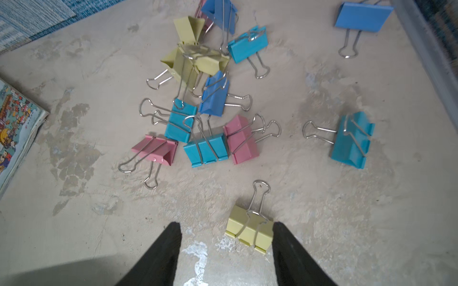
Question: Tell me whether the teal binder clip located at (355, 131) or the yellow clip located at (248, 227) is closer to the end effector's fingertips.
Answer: The yellow clip.

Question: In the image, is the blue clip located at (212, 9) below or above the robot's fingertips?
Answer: Above.

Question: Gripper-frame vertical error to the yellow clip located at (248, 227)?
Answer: Down 2.6 inches.

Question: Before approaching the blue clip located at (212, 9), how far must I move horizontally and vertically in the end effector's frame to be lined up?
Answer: Left 0.8 inches, then up 5.5 inches.

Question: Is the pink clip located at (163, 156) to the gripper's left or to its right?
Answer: Left.

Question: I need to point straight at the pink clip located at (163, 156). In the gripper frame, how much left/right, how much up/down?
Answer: Left 3.3 inches, then down 0.8 inches.

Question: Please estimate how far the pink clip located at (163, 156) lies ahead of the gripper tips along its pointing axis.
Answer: 4.5 inches.

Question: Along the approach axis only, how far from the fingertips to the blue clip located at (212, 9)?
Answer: 8.0 inches.

